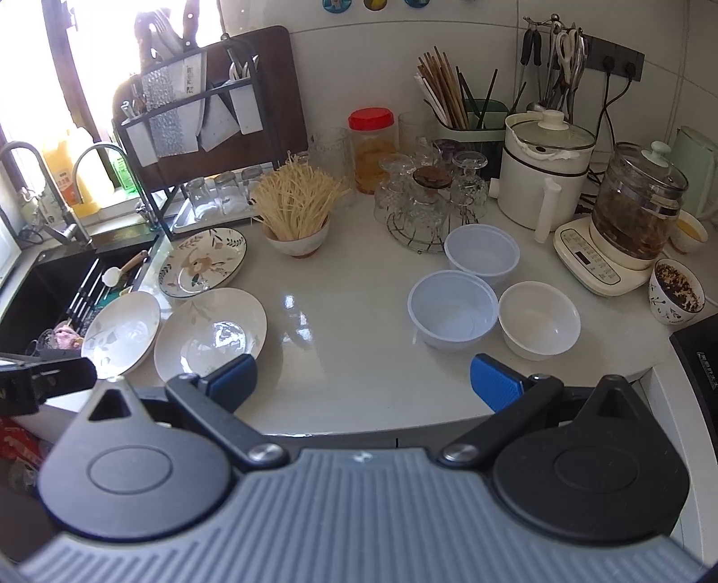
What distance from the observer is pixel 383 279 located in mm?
526

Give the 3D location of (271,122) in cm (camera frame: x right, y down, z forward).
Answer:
(-16.7, -27.7, 54.2)

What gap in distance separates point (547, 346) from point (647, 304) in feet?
0.818

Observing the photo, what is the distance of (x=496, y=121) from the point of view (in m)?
0.611

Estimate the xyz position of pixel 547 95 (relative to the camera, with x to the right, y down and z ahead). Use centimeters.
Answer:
(39.3, -38.4, 55.6)

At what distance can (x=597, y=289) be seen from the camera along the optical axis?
0.429 meters

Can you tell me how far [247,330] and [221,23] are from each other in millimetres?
609

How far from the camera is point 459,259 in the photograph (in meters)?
0.524

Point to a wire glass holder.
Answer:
[423, 243]

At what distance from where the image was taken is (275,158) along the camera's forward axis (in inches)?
22.65

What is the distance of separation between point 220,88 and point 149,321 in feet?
1.390

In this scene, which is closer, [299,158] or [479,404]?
[479,404]

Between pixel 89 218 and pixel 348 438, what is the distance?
3.384ft

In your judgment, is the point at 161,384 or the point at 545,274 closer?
the point at 161,384

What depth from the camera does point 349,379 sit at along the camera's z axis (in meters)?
0.410

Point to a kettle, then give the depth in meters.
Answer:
(637,211), 0.378 meters

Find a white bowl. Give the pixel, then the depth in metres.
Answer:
[539,319], 0.429 metres

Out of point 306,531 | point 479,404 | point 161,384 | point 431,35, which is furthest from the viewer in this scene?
point 431,35

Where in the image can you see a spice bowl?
[676, 291]

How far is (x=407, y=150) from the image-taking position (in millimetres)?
662

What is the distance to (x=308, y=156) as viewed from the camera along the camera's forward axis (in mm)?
587

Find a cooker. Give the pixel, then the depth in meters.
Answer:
[545,175], 0.482 meters
